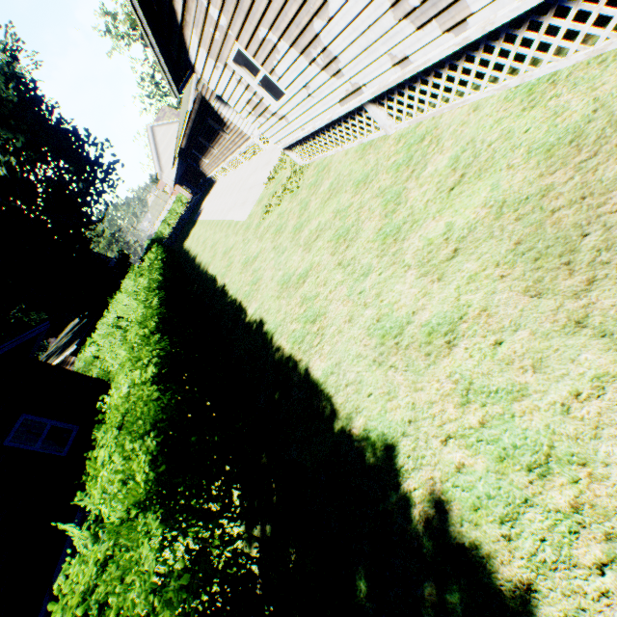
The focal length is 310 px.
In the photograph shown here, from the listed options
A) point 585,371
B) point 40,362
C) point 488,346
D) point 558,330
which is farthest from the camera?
point 40,362

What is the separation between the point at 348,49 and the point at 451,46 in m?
1.96

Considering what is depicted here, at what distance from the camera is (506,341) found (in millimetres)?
3020

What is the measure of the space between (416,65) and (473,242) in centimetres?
328

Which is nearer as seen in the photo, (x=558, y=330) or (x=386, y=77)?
(x=558, y=330)

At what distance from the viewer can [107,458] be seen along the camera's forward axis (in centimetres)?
427

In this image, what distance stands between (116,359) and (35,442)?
22.7ft

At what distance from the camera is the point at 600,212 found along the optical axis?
290 cm

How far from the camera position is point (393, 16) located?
4551 mm

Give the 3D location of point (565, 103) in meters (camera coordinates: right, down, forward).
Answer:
(3.13, -2.50, 3.76)

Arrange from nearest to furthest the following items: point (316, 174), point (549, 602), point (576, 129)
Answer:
point (549, 602)
point (576, 129)
point (316, 174)

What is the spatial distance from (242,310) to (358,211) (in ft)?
14.9

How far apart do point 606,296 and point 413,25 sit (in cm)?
459

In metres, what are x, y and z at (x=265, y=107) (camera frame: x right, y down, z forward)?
(-1.24, -5.79, 8.88)

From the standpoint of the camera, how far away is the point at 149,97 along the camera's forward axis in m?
60.2

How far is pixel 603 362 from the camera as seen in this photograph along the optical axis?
2.39 meters

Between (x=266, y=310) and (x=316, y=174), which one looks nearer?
(x=266, y=310)

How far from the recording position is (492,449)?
2.70 meters

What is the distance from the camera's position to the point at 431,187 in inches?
197

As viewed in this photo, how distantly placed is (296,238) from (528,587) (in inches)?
302

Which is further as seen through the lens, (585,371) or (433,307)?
(433,307)

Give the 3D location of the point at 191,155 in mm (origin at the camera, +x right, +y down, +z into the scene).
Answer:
(-11408, -14883, 30047)

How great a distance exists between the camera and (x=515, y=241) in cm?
344
